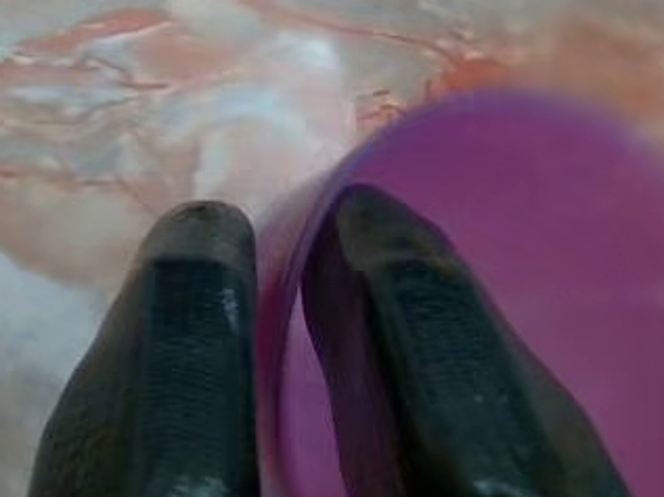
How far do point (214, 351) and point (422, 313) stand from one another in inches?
0.70

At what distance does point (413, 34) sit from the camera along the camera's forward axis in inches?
9.47

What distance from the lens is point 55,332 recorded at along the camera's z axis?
180 millimetres

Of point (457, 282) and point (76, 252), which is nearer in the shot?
point (457, 282)

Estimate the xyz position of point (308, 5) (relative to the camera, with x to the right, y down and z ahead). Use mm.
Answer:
(-7, -70, 239)

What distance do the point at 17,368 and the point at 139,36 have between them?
9.7 cm

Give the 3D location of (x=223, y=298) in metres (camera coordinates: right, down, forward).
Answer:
(-0.010, 0.004, 0.072)

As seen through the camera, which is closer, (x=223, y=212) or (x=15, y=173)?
(x=223, y=212)

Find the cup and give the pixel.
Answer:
[543, 340]

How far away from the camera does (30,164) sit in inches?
7.80

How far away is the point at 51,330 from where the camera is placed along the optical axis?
0.180 metres

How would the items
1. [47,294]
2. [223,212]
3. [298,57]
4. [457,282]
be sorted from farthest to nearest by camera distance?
[298,57] > [47,294] > [223,212] > [457,282]

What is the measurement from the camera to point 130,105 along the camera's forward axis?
212 mm

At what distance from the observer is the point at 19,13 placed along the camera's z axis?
0.219 m

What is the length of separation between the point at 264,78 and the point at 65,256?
73 mm

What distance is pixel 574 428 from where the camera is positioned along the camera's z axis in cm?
6.6

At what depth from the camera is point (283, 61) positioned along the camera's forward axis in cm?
22.8

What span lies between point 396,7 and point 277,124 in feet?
0.188
